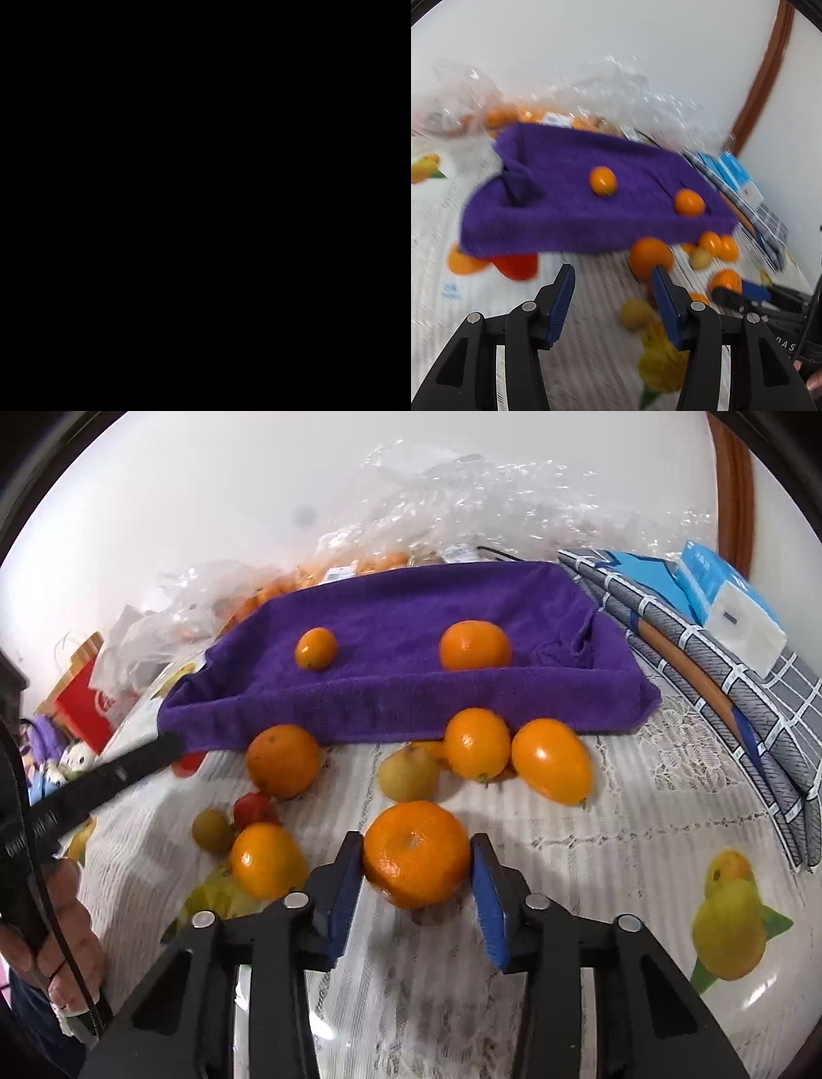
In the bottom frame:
Q1. Does the mandarin seen at (415, 852) fit in 20 millimetres of space side to side?
A1. No

Q2. ok so the purple towel-lined tray seen at (411, 704) and the tablecloth seen at (616, 832), which one is further away from the camera in this shot
Tell me briefly.
A2. Probably the purple towel-lined tray.

